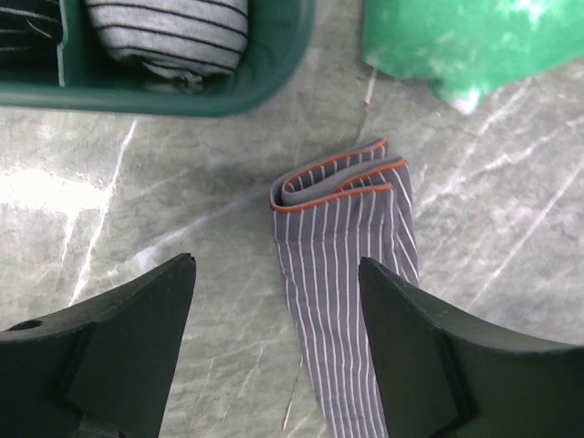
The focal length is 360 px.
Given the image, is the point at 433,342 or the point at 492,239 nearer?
the point at 433,342

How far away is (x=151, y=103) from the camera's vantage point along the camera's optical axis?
9.3 cm

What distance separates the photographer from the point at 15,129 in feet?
0.511

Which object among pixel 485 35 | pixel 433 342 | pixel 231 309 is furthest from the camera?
pixel 231 309

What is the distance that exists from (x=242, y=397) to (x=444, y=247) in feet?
0.613

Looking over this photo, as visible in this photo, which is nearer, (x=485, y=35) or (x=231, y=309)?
(x=485, y=35)

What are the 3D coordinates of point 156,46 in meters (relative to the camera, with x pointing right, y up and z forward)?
(-0.041, 0.053, 0.107)

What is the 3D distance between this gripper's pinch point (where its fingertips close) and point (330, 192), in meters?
0.062

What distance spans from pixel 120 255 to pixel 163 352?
9.6cm

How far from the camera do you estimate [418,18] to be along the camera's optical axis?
0.155m

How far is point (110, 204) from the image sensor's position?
181mm

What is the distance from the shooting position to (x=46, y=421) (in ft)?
0.212

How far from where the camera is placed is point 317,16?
176mm

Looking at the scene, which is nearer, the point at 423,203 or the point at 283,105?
the point at 283,105

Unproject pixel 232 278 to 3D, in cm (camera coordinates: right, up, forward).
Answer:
(-3.6, -3.5, 22.0)

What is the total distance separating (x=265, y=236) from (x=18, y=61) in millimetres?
139

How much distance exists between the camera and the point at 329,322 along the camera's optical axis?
0.251 meters

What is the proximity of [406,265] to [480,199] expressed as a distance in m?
0.080

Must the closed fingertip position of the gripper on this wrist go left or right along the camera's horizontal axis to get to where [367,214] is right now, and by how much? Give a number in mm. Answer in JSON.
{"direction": "right", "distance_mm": 50}

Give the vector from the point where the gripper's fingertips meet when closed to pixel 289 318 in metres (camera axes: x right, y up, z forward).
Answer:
(0.005, -0.050, 0.097)

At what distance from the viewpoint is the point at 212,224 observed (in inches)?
7.94

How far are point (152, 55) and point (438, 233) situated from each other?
220mm

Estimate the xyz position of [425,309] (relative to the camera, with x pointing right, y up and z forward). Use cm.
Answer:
(3.4, -2.2, 8.9)

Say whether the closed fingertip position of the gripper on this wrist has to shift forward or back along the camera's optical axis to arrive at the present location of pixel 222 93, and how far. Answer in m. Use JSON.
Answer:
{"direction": "back", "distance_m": 0.037}

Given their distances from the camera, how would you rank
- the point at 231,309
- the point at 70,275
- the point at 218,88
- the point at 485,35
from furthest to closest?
the point at 231,309 > the point at 70,275 > the point at 485,35 > the point at 218,88

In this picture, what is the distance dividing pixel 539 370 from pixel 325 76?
6.83 inches

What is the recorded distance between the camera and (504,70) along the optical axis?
7.30 inches
